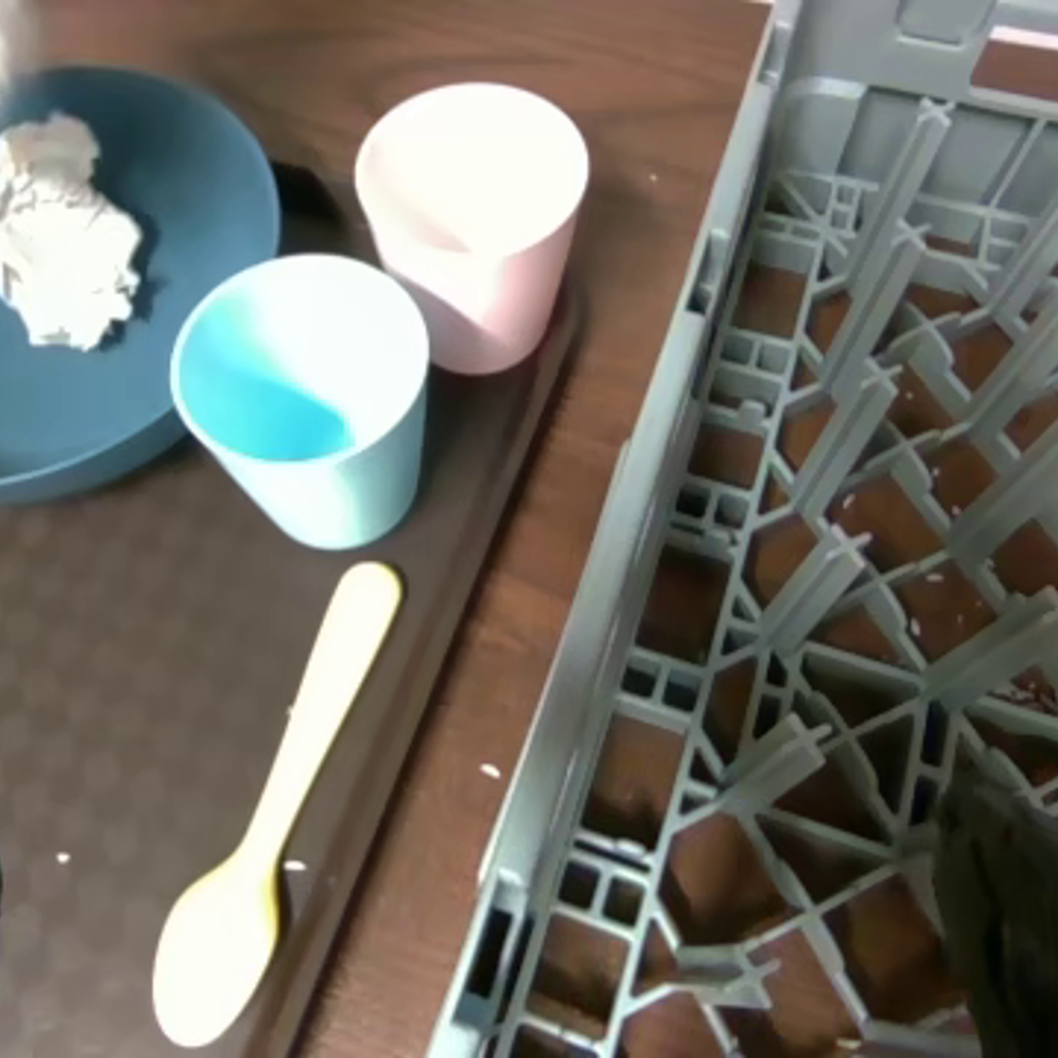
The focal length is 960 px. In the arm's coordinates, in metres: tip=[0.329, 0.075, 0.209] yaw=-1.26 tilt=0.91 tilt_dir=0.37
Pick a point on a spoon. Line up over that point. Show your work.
Spoon: pixel (224, 921)
Where the gripper would land: (489, 951)
Error right in the picture ≈ -0.084 m
Error up in the picture ≈ 0.012 m
Picture right, in the arm's axes = (cos(yaw), sin(yaw)) = (cos(-1.26), sin(-1.26)) = (0.306, -0.952)
Picture up, in the arm's axes = (-sin(yaw), cos(yaw)) = (0.952, 0.306)
Move = error right × picture right + error up × picture up = -0.084 × (0.306, -0.952) + 0.012 × (0.952, 0.306) = (-0.014, 0.084) m
Goal = tip + move = (0.329, 0.075) + (-0.014, 0.084) = (0.315, 0.159) m
Length of the move = √((-0.014)² + 0.084²) = 0.085 m
Lined up already (within 0.02 m)? 0.085 ≥ 0.02, so no
